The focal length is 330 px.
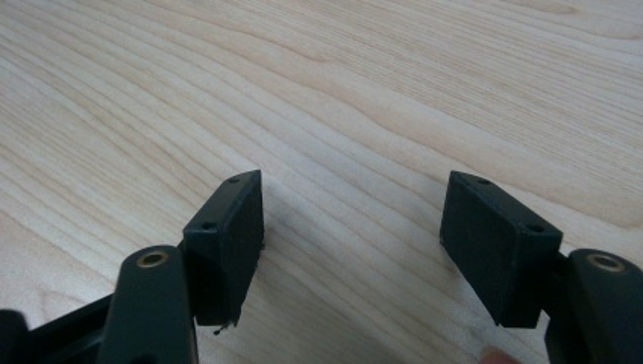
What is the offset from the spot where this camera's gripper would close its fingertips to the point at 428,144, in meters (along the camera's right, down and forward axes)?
(0.032, -0.020, 0.012)

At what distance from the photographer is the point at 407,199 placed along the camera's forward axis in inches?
4.50

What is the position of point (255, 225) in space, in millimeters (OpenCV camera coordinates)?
(-18, 12, 88)

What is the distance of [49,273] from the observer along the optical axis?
0.338ft

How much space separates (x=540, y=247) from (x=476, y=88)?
9.1 centimetres

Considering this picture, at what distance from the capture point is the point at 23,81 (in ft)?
0.464

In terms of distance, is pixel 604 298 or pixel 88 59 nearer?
pixel 604 298

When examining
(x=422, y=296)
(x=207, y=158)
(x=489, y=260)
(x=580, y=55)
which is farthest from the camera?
(x=580, y=55)

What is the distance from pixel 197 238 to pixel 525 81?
5.64 inches

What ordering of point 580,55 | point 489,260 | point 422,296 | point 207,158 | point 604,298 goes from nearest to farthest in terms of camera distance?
point 604,298 → point 489,260 → point 422,296 → point 207,158 → point 580,55

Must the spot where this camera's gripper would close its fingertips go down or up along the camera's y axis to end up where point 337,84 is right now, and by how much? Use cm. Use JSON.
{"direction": "up", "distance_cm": 4.8}

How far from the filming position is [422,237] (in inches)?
4.26

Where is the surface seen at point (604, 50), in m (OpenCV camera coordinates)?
(0.127, -0.059, 0.147)

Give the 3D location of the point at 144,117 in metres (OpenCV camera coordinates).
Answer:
(-0.070, -0.026, 0.131)

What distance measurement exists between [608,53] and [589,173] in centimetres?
6.9

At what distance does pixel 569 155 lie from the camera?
12.1cm

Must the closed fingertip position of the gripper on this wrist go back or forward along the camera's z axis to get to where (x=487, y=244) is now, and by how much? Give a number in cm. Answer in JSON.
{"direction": "back", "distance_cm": 3.7}

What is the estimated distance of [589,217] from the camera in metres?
0.109

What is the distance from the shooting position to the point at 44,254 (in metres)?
0.106

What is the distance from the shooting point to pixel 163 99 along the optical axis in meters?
0.136

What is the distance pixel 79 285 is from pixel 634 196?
0.607 ft

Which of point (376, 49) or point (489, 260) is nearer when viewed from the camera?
point (489, 260)

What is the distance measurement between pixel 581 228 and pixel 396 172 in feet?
0.205

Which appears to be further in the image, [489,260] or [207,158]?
[207,158]

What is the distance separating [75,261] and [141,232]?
21mm

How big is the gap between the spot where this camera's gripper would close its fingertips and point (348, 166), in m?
0.014

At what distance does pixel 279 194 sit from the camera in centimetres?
11.5
